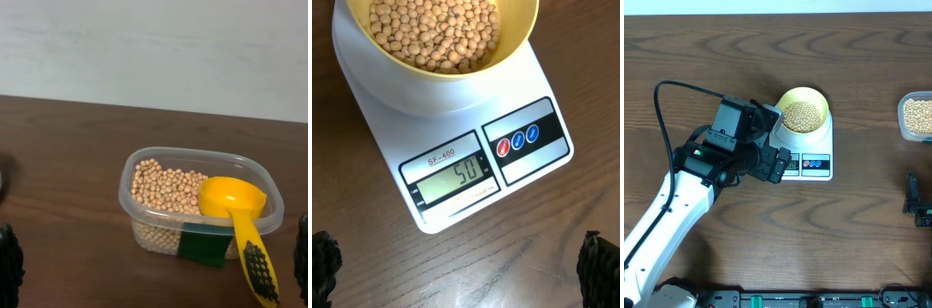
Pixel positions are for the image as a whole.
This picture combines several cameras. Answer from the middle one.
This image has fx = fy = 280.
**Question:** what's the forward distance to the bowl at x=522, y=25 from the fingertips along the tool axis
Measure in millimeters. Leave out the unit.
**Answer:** 136

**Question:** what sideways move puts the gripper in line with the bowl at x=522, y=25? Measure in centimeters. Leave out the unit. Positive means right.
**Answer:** 4.1

